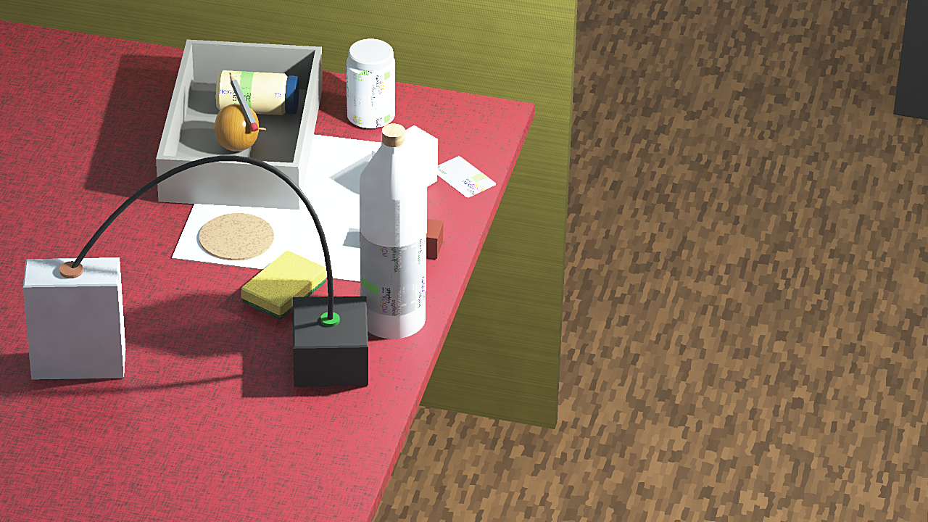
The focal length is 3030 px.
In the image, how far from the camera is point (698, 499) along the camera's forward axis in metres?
5.049

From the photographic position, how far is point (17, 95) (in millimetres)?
4488

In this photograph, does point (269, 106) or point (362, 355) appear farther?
point (269, 106)

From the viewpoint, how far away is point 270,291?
13.413 feet

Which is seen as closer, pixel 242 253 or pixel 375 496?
pixel 375 496

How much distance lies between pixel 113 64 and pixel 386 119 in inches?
17.33

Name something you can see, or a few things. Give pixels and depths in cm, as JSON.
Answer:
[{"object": "coaster", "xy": [236, 236], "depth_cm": 421.7}, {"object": "card", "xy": [464, 177], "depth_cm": 434.5}]

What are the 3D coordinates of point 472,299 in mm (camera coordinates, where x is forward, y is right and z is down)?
(5053, 14, 63)

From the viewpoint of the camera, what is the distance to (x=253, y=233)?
13.854ft

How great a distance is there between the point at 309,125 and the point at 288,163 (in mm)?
127

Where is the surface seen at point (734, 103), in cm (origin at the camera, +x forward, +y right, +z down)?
(595.8, 53.0, -31.0)

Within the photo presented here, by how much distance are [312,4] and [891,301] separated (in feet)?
4.327

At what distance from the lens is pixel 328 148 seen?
14.411 feet

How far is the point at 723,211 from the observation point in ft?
18.633

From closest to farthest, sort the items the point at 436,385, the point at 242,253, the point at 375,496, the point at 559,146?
the point at 375,496, the point at 242,253, the point at 559,146, the point at 436,385

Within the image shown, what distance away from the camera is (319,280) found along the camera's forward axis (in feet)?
13.543

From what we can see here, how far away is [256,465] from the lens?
385.3cm

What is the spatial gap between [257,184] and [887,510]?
4.490 feet
